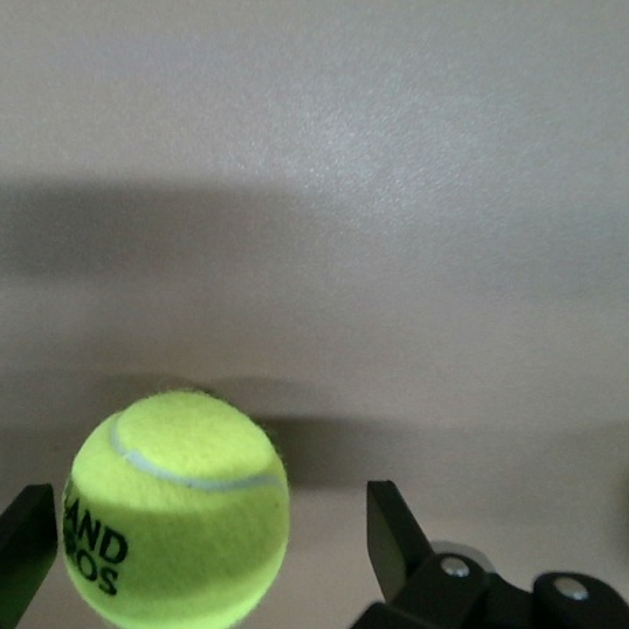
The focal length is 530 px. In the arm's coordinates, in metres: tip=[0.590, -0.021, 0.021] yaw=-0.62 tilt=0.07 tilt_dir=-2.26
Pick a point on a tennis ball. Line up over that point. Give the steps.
Tennis ball: at (178, 506)
Spot straight below the gripper: (212, 495)
Error right in the image ≈ -0.006 m
Error up in the image ≈ 0.015 m, ignoring height (the point only appears below the landing spot because of the viewpoint)
Image right, in the arm's axes = (cos(yaw), sin(yaw)) = (cos(-0.62), sin(-0.62)) = (0.814, -0.581)
Image up, in the arm's axes = (-sin(yaw), cos(yaw)) = (0.581, 0.814)
Move = error right × image right + error up × image up = -0.006 × (0.814, -0.581) + 0.015 × (0.581, 0.814) = (0.004, 0.016) m
Goal = tip + move = (0.590, -0.021) + (0.004, 0.016) = (0.594, -0.005) m
Distance to move = √(0.004² + 0.016²) = 0.016 m
Lined up before the move (within 0.02 m)? 0.016 < 0.02, so yes
